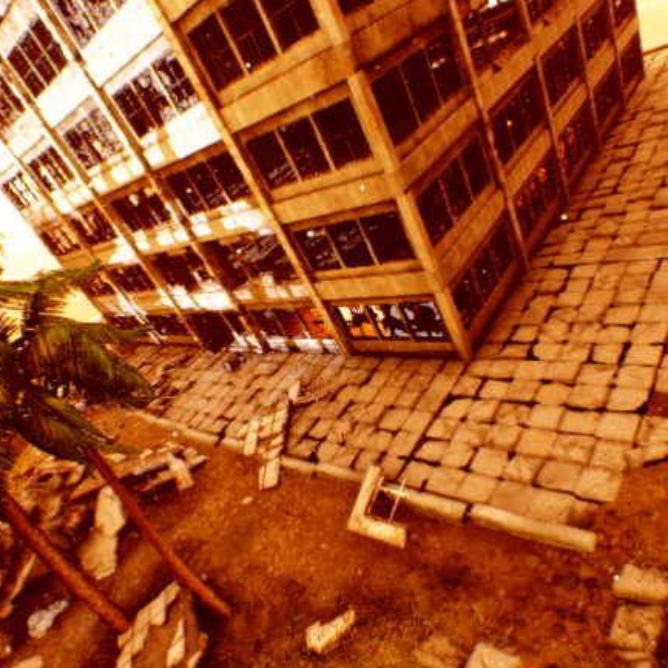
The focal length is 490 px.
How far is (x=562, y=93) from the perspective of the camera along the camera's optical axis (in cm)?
2082

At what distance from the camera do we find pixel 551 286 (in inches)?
651

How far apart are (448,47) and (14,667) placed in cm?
2062

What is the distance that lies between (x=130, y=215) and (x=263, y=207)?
29.0 ft

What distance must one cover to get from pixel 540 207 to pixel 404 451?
12.0 metres

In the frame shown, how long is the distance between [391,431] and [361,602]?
5.02 metres

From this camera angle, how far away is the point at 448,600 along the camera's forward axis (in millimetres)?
9631

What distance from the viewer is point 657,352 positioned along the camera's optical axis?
1237 centimetres

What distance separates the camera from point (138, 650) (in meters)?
11.4

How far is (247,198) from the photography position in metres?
16.6

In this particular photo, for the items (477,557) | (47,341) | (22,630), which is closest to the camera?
(47,341)

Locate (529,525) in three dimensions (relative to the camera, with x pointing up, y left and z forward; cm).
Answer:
(-396, -403, 1000)

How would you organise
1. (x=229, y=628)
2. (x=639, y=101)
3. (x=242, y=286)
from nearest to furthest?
(x=229, y=628) < (x=242, y=286) < (x=639, y=101)

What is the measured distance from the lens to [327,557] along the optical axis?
38.8 ft

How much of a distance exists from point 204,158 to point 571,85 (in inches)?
625

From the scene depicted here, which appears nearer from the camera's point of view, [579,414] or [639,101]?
[579,414]

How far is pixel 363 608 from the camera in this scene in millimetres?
10328

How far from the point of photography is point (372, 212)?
13887 millimetres

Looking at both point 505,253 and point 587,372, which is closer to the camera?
point 587,372

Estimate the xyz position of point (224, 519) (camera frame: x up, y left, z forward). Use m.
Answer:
(-5.56, 3.29, 14.55)

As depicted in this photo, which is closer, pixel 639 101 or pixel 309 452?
pixel 309 452

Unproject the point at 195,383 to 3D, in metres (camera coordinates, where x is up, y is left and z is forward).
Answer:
(-2.33, 6.46, 22.85)

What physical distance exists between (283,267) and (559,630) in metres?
16.0
